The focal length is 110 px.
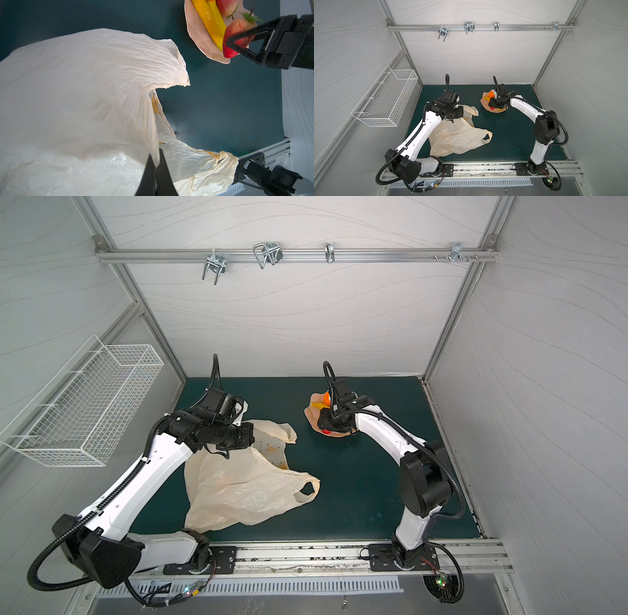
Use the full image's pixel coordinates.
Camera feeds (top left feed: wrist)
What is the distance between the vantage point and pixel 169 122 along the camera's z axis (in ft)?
1.083

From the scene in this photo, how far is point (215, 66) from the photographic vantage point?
374 mm

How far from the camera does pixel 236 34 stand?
0.672ft

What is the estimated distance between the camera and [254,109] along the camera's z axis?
442mm

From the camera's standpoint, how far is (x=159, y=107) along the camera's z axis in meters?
0.304

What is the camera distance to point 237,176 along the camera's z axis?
0.406 m

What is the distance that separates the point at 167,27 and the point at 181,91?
0.177 metres

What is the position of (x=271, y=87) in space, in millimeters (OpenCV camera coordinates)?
(498, -29, 470)

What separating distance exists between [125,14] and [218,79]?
34.2cm

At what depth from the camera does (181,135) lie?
0.344 meters

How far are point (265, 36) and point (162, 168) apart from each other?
0.842ft

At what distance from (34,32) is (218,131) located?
0.555 m

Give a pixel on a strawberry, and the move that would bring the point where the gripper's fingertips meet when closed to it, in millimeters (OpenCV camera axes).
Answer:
(238,32), offset (158, -162, 114)

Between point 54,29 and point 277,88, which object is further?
point 277,88

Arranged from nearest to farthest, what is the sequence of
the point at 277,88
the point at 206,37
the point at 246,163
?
the point at 206,37 < the point at 246,163 < the point at 277,88

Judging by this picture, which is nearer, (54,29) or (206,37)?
(54,29)

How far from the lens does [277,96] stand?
19.11 inches

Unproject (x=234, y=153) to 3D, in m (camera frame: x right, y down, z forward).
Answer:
(0.302, 0.209, 0.417)
